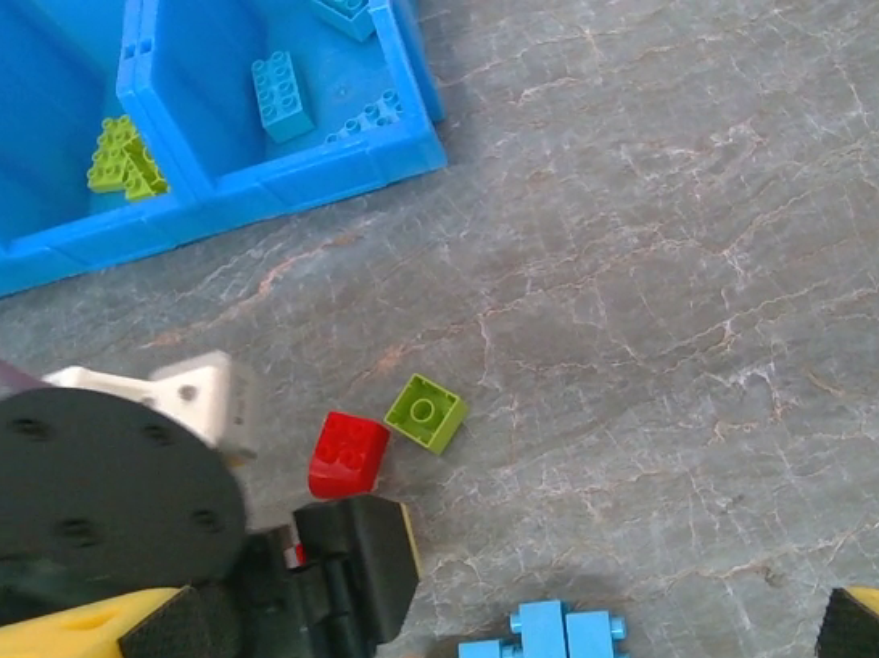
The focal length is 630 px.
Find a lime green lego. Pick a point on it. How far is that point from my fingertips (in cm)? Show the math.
Where the fingertips would meet: at (511, 617), depth ≈ 9.3 cm
Lime green lego: at (429, 414), depth ≈ 35.2 cm
Forward = object depth - fingertip depth = 35.2 - 9.3 = 25.9 cm
Right of the fingertips ≈ -4.5 cm
Down from the fingertips ≈ -1.7 cm
Distance = √(forward² + right² + down²) = √(25.9² + (-4.5)² + (-1.7)²) = 26.3 cm
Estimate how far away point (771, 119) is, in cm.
37.9
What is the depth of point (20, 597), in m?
0.112
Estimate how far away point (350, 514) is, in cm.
24.2
